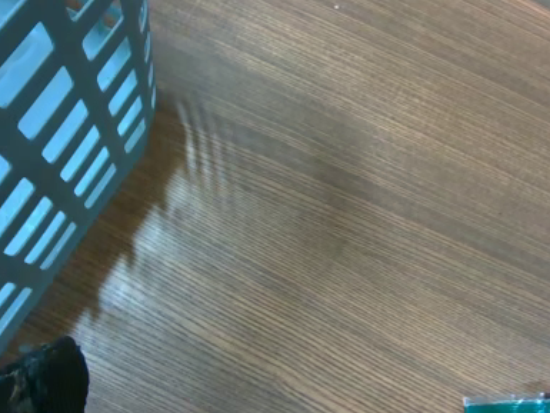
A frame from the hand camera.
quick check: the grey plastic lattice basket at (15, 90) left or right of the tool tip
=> In this image, the grey plastic lattice basket at (15, 90) sits on the gripper's left.
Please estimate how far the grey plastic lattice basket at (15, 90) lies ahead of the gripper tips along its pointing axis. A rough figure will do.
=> To be level with the grey plastic lattice basket at (15, 90), the gripper must still advance 7 cm.
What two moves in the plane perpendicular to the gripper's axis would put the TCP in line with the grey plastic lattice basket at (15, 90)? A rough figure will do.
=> To center the grey plastic lattice basket at (15, 90) on the tool axis, the gripper moves 10 cm to the left and 4 cm up.
